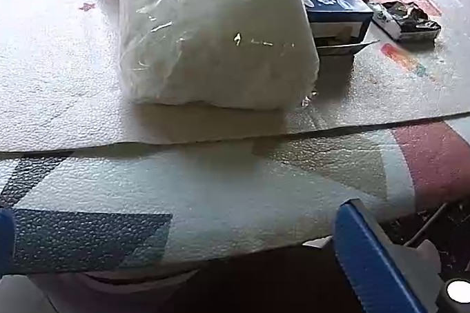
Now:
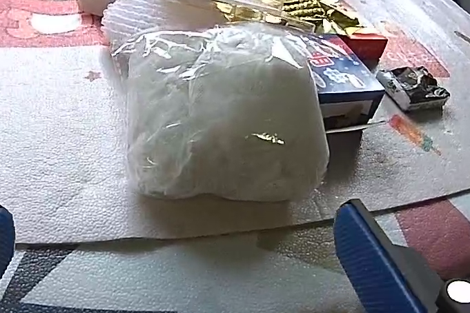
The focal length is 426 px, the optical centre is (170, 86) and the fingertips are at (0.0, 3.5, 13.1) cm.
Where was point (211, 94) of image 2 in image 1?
out of view
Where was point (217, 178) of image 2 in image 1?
[208, 79]
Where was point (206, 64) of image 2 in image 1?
out of view
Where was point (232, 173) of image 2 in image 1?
[223, 75]
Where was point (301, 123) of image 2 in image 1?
[289, 29]
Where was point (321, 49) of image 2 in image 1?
out of view
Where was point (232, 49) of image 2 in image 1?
out of view
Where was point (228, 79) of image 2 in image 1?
out of view
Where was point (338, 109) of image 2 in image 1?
[328, 30]
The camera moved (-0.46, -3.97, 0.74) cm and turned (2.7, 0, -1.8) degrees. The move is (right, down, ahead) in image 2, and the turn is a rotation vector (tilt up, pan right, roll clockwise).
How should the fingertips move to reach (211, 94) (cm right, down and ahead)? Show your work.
Match in image 1: out of view, so can't triangulate
Depth ≈ 21.5 cm
Right of the camera = (x - centre x) × depth / focal length = (211 - 170) × 21.5 / 426 = 2.1 cm
Down from the camera = (y - centre y) × depth / focal length = (94 - 86) × 21.5 / 426 = 0.4 cm
Offset = (right, down, depth) - fingertips = (2.1, 0.4, 21.5) - (0.0, 3.5, 13.1) = (2.1, -3.1, 8.4) cm
Between the fingers? no
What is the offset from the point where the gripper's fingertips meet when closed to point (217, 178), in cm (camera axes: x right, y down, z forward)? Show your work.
Match in image 1: (208, 79)
Lens distortion: small
Corrected for the turn = (208, 79) rotated by (-2.7, 0, 1.8) degrees = (208, 100)
Disparity in y = 100 - 178 = -78 px
Pixels from centre = 100 - 86 = 14 px
Depth = (focal length × move down - pixels from centre × move ahead) / disparity = (426 × (-3.97) - 14 × 0.74) / (-78) = (-1691.22 - 10.36) / (-78) = -1701.58 / (-78) = 21.8 cm
Right of the camera = (x - centre x) × depth / focal length = (217 - 170) × 21.8 / 426 = 2.4 cm
Down from the camera = (y - centre y) × depth / focal length = (178 - 86) × 21.8 / 426 = 4.7 cm
Offset = (right, down, depth) - fingertips = (2.4, 4.7, 21.8) - (0.0, 3.5, 13.1) = (2.4, 1.2, 8.7) cm
Between the fingers? no
